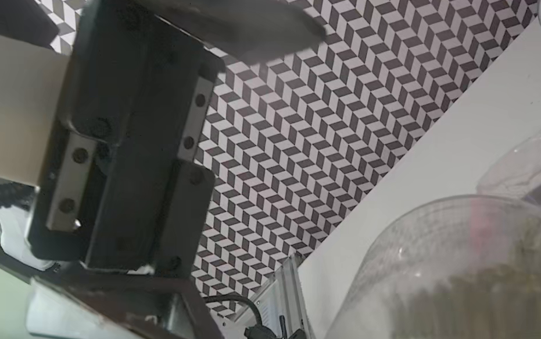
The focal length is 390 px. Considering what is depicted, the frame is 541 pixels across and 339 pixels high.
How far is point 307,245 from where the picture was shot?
85.1cm

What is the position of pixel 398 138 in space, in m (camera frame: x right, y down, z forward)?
(0.254, -0.054, 0.774)

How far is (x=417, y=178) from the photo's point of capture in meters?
0.694

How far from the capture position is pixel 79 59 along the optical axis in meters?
0.144

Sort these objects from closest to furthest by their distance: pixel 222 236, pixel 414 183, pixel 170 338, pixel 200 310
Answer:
pixel 170 338, pixel 200 310, pixel 414 183, pixel 222 236

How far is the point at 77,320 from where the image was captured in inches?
5.22

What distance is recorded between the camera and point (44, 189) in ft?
0.493

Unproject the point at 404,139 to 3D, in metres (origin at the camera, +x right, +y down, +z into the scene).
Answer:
(0.266, -0.053, 0.776)

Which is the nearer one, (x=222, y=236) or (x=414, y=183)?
(x=414, y=183)

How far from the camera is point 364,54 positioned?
70.7 centimetres

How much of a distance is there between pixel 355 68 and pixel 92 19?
2.044 ft

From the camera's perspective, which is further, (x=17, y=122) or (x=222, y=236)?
(x=222, y=236)

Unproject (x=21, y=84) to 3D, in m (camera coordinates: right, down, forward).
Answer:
(-0.091, -0.028, 0.143)

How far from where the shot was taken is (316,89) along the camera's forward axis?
719 mm

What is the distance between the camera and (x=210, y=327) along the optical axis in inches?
5.76

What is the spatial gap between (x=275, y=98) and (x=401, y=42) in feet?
0.785

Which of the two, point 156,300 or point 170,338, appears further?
point 156,300

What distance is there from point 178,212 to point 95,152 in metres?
0.042

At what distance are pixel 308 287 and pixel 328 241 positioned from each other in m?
0.094

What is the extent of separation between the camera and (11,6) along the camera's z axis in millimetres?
190

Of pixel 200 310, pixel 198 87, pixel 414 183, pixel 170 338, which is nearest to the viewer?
pixel 170 338

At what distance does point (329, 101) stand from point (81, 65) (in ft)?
2.036

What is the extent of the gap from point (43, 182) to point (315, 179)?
66.5 cm
